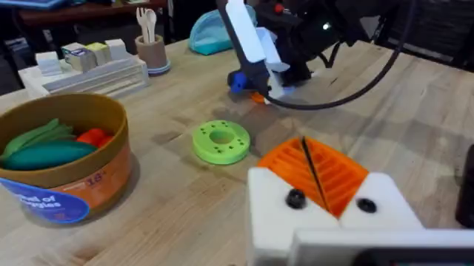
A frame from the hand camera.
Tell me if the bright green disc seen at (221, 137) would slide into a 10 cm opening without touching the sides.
Yes.
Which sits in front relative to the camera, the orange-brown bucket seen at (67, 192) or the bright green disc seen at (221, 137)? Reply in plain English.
From the camera's viewpoint, the closer of the orange-brown bucket seen at (67, 192) and the bright green disc seen at (221, 137) is the orange-brown bucket.
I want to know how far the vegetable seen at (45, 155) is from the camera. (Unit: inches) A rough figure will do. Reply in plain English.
From the viewpoint of this photo, the vegetable seen at (45, 155) is 10 in away.
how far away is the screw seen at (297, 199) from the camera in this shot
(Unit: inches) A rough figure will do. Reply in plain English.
The distance between the lens and the screw seen at (297, 199) is 5 in.
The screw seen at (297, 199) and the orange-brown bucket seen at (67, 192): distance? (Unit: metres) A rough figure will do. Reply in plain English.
The direct distance between the screw seen at (297, 199) and the orange-brown bucket seen at (67, 192) works out to 0.24 m.
